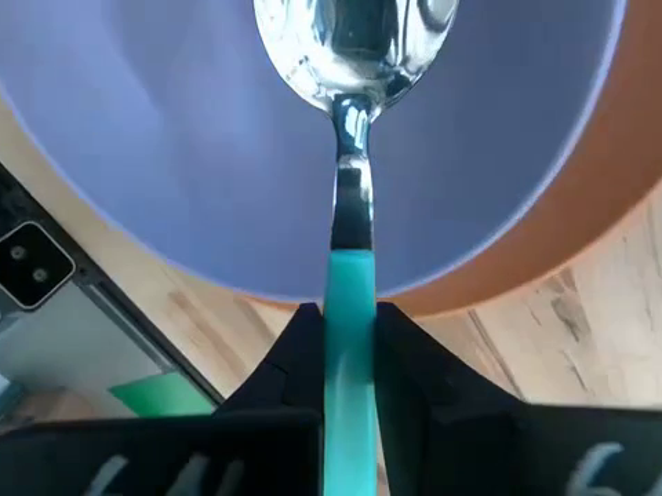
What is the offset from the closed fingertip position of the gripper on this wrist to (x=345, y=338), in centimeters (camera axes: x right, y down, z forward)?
(-0.2, 0.0, -1.7)

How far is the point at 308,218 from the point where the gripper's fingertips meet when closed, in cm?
5.2

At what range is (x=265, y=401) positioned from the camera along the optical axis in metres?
0.062

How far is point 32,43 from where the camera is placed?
0.120m

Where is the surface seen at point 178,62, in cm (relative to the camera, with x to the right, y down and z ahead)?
(-5.5, -6.7, 15.8)

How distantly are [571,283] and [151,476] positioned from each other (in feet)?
0.701

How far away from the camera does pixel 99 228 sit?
0.269m

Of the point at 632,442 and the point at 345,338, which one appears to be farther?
the point at 345,338

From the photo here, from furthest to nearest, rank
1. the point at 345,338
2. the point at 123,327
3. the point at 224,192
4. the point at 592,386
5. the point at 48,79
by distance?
the point at 123,327, the point at 592,386, the point at 224,192, the point at 48,79, the point at 345,338

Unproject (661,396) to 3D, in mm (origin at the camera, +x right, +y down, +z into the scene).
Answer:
(171, 77, 239)

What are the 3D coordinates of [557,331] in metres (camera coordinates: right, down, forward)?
(0.113, 0.042, 0.229)

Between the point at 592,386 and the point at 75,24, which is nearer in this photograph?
the point at 75,24

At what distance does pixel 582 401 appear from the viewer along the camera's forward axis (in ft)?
0.841

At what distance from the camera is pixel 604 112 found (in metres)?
0.152

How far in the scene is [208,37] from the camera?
6.33 inches

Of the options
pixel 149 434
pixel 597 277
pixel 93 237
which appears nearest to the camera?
pixel 149 434

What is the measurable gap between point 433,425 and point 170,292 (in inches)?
10.20

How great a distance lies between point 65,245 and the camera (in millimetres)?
275

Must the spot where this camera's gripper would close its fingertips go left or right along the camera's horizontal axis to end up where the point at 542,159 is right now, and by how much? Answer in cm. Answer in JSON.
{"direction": "right", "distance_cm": 4.3}

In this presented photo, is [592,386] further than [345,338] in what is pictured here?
Yes

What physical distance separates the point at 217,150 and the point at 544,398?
0.229 m

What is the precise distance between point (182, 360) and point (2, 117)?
0.656 ft

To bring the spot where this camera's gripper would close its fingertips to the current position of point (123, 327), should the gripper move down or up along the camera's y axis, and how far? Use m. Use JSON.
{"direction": "down", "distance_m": 0.041}

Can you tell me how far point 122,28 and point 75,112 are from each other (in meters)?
0.036

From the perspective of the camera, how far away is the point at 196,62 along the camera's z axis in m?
0.160

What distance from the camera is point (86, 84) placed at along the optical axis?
0.446 ft

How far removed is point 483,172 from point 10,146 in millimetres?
263
